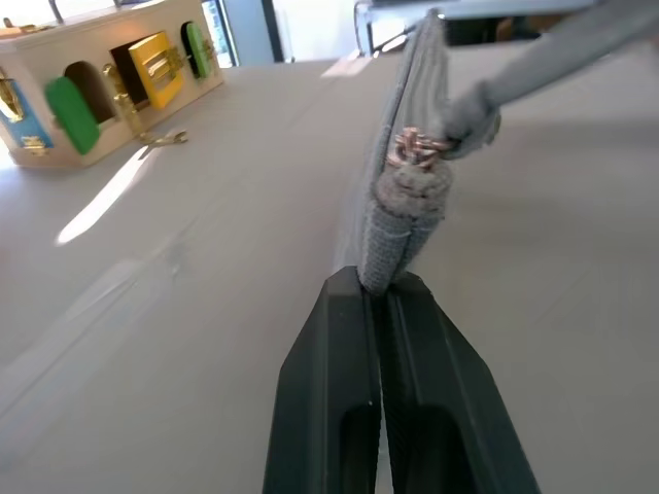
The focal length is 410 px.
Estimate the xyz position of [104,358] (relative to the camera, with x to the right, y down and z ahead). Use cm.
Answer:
(-11.9, 5.7, 21.4)

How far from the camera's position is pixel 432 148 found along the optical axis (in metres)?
0.07

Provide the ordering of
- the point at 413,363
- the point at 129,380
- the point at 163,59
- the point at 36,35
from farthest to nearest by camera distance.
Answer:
the point at 163,59, the point at 36,35, the point at 129,380, the point at 413,363

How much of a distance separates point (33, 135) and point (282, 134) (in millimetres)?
267

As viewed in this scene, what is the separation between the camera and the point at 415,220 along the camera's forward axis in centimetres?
6.8

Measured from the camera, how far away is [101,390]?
0.20m

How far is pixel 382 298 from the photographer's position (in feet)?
0.26

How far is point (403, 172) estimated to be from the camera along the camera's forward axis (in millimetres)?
69

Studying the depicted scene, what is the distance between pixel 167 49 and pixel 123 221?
0.29 m

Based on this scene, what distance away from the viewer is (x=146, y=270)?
0.27 m

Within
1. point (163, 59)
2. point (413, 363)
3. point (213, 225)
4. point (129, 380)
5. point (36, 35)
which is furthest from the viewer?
point (163, 59)

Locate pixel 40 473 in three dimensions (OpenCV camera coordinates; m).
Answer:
(-0.120, 0.092, 0.168)

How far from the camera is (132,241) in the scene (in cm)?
30.5

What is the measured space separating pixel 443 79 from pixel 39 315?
0.27 m

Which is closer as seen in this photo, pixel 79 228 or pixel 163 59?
pixel 79 228

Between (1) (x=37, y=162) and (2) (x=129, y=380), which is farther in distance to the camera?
(1) (x=37, y=162)

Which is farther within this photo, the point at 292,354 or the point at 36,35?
the point at 36,35

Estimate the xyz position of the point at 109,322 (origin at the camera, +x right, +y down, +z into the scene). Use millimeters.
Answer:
(-128, 41, 235)

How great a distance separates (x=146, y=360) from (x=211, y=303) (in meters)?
0.04

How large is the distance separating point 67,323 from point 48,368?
3.4 cm

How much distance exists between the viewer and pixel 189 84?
0.57 m

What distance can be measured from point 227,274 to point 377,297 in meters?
0.19

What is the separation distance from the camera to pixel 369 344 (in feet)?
0.22
